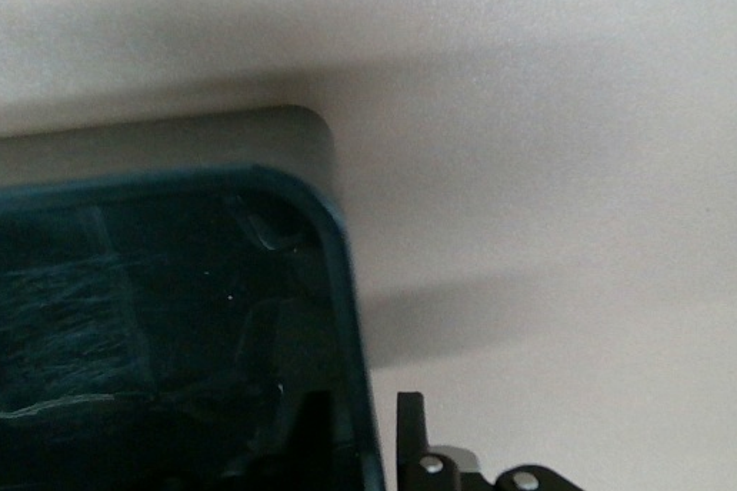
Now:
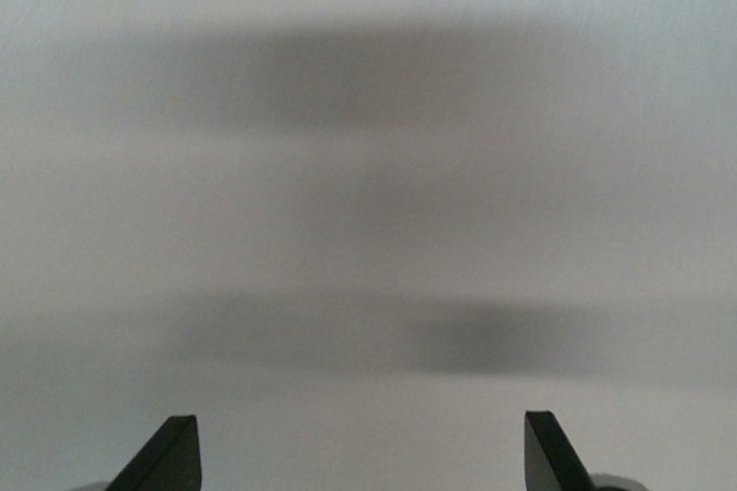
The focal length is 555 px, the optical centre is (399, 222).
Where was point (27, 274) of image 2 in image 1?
out of view
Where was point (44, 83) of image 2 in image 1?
out of view
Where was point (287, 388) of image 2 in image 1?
out of view
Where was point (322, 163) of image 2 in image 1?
out of view
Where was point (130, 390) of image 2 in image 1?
out of view
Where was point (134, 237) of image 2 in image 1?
out of view
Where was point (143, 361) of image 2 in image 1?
out of view
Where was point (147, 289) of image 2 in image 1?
out of view
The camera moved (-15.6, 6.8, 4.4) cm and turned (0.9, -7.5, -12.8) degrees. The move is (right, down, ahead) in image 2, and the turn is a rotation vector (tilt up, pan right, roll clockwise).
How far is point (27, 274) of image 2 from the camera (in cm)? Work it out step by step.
In image 1: out of view, so can't triangulate
Depth ≈ 22.1 cm
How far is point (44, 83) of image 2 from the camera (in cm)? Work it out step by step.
In image 1: out of view, so can't triangulate
Depth ≈ 18.9 cm
